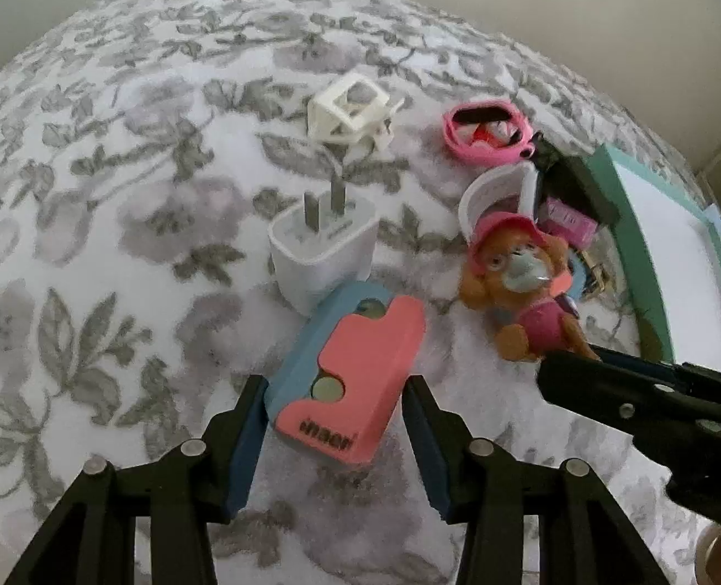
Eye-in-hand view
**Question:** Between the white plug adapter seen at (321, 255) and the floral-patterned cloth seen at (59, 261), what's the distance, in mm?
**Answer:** approx 155 millimeters

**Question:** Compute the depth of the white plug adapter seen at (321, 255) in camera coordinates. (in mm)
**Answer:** About 115 millimeters.

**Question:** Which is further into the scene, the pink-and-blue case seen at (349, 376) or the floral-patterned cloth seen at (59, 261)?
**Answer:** I think the floral-patterned cloth.

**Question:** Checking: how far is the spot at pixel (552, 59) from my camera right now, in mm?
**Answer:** I'd say 383 millimeters.

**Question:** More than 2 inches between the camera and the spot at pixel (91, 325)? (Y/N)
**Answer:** Y

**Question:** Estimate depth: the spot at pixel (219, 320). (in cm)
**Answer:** 14.1 centimeters.

